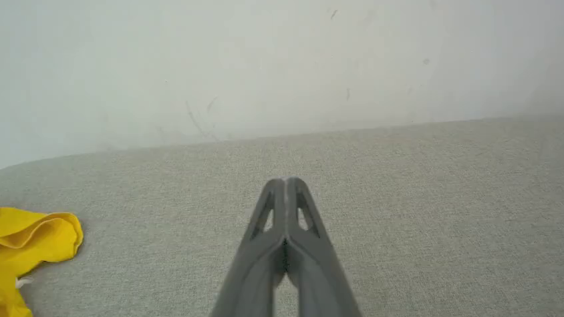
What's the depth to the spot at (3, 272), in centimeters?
26 centimeters or so.

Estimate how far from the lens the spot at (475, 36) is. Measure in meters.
Roughly 0.50 meters from the viewpoint.

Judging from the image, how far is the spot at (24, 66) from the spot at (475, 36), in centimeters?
~69 centimeters

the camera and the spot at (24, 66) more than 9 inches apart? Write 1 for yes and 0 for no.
1

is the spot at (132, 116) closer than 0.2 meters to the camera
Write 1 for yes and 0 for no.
0

